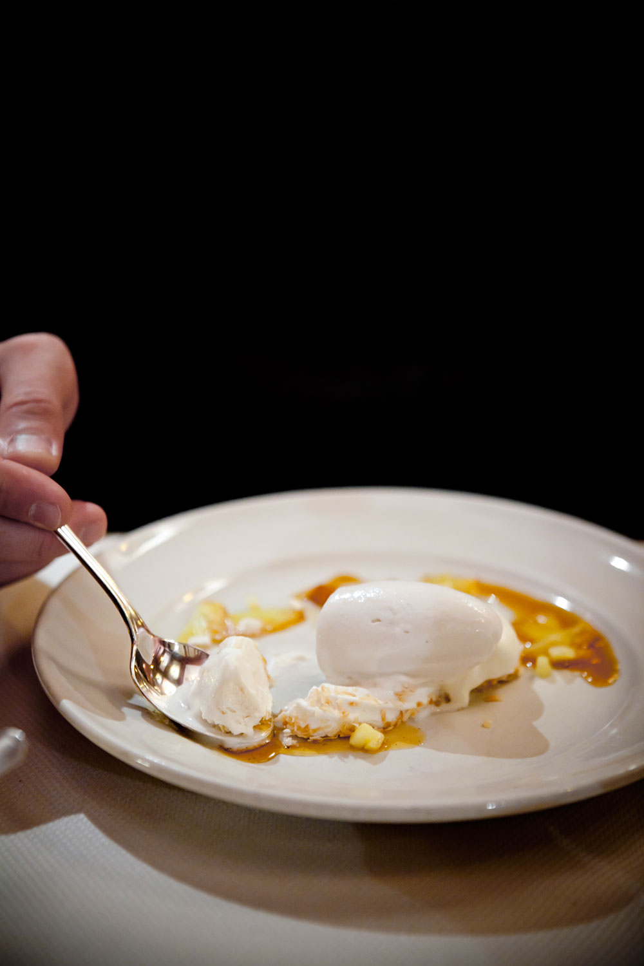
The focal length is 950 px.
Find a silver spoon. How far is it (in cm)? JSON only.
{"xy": [161, 662], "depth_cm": 35.6}
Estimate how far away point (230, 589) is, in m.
0.445
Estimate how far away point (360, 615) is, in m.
0.358
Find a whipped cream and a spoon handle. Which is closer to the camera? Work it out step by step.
Whipped cream: at (234, 687), depth ≈ 32.2 cm
Spoon handle: at (102, 579), depth ≈ 36.1 cm
Depths: 32.2 < 36.1
Answer: whipped cream
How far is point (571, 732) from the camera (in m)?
0.330
